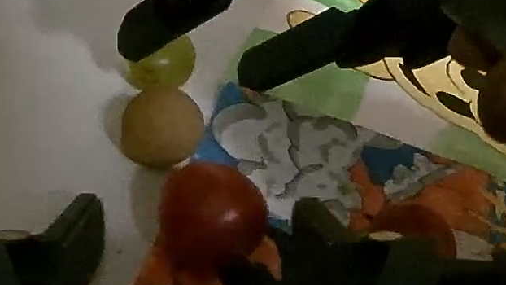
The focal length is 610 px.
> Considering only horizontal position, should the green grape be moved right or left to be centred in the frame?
right
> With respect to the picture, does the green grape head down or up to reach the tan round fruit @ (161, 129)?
down
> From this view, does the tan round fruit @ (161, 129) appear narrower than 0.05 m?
yes
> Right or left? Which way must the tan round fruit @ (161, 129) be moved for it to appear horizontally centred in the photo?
right
